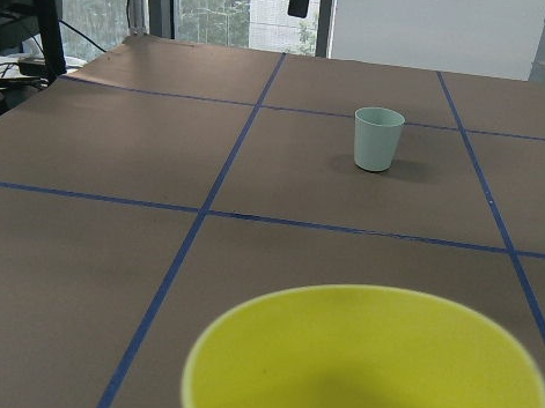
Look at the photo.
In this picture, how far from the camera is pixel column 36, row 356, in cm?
48.8 cm.
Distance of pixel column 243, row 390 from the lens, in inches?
5.3 in.
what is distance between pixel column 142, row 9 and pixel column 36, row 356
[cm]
108.5 cm.
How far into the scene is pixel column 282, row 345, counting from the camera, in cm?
14.0 cm.
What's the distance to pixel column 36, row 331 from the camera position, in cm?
51.3 cm.
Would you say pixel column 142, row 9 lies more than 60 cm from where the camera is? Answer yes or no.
Yes.
